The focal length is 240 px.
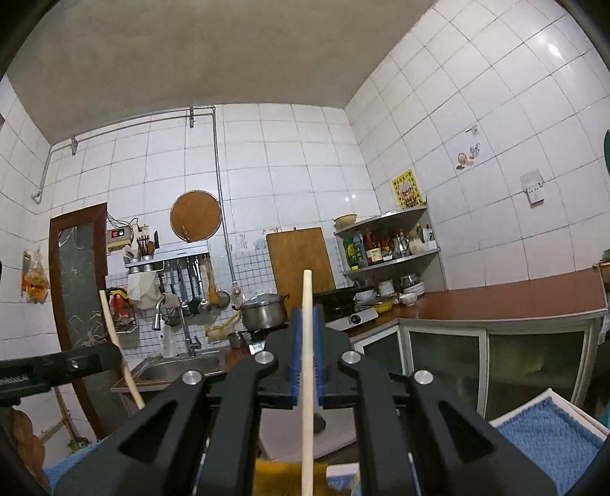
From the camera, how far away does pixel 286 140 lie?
1.87 m

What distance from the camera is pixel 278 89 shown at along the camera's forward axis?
174.7cm

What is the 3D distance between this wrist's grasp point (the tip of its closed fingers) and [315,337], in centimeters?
3.5

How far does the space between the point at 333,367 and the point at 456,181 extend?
1.63 meters

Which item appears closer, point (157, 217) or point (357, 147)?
point (157, 217)

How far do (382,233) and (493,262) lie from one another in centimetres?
86.8

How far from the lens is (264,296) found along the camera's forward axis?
1216mm

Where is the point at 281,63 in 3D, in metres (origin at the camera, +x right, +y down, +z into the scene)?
(-0.195, -1.498, 1.440)

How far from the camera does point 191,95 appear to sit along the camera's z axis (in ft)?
4.85

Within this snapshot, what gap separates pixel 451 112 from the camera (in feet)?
3.73

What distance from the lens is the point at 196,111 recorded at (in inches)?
64.11

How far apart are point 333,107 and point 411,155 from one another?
111.5cm

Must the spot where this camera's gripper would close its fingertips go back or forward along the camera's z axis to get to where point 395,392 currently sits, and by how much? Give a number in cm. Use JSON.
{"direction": "back", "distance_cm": 6.4}

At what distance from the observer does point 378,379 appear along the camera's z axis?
0.07 meters

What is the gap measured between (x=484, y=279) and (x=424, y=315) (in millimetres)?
554

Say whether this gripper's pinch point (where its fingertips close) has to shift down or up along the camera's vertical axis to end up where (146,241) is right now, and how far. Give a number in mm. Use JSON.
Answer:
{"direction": "up", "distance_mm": 98}

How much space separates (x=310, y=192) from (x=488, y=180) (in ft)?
4.36

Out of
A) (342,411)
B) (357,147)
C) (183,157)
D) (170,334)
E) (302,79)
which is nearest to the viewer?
(342,411)

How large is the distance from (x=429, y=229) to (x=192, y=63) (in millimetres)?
2158

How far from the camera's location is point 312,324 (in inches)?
4.08

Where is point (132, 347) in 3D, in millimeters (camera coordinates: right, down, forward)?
(-1166, 648, 1166)

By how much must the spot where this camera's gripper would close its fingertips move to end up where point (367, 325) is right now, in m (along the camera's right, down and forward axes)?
(0.338, 0.369, 1.078)

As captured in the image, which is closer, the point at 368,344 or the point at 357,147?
the point at 368,344

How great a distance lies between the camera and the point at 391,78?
59.00 inches

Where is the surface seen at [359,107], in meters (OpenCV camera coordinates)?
(0.539, -1.421, 1.984)

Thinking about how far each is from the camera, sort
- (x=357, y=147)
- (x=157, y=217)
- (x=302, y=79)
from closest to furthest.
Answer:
(x=157, y=217) → (x=302, y=79) → (x=357, y=147)
